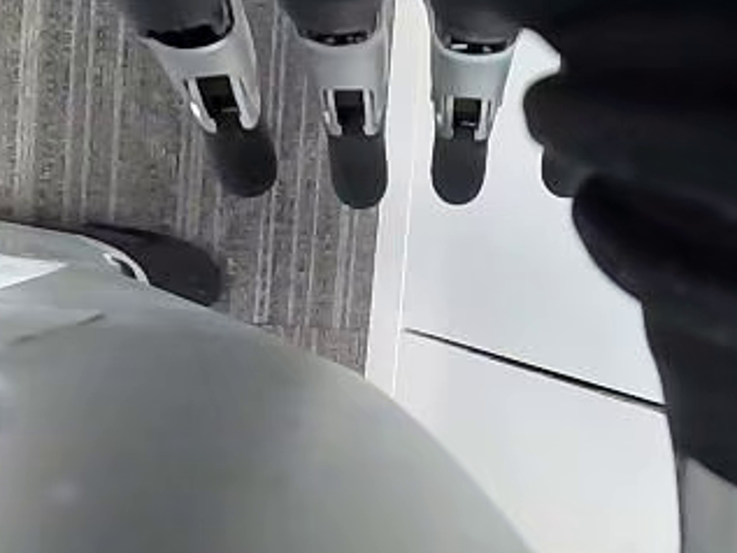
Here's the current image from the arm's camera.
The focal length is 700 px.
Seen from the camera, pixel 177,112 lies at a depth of 59.7 cm.
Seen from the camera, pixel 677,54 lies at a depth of 4.7 cm.
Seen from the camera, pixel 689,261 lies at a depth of 5.4 cm.
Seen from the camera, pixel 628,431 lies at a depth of 28.4 cm.
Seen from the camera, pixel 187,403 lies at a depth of 12.1 cm.
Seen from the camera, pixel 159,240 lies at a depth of 60.1 cm.
